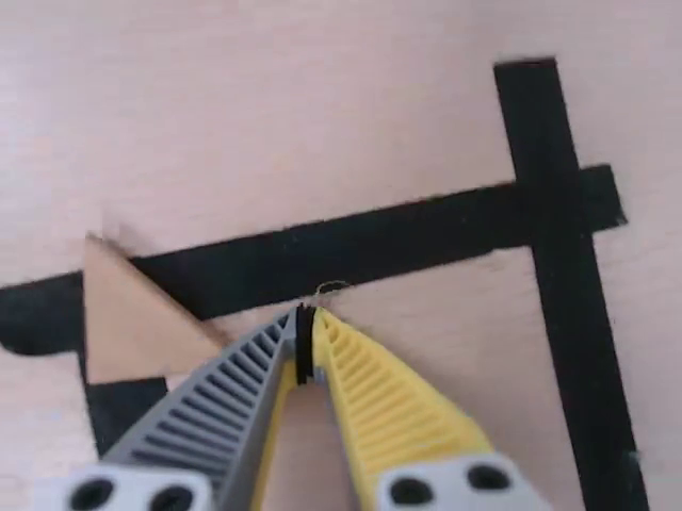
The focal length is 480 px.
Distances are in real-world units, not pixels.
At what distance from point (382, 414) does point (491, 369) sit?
0.185ft

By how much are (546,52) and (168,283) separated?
0.398 feet

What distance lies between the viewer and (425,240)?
133mm

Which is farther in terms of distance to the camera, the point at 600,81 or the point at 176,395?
the point at 600,81

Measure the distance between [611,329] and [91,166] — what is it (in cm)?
14.8

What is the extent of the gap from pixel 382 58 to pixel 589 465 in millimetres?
128

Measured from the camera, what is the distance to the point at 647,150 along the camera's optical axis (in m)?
0.140

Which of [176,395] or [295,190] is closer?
[176,395]

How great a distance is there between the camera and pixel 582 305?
13.7cm

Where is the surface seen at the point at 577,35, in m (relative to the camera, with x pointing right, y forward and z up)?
(0.070, 0.138, 0.060)

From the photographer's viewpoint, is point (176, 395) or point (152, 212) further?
point (152, 212)

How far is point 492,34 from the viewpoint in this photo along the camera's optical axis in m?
0.135

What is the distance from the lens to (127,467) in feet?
0.244

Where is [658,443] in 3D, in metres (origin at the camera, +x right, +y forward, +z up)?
(0.095, 0.139, -0.056)

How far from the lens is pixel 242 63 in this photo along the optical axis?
0.128m

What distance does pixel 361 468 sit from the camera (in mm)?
80

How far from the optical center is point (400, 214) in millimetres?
132

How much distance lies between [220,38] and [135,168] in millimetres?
40

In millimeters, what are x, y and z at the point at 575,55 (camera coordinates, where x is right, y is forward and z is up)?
(70, 137, 55)

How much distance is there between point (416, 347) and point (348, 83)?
7.4 cm

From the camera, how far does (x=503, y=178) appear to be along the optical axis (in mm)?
135
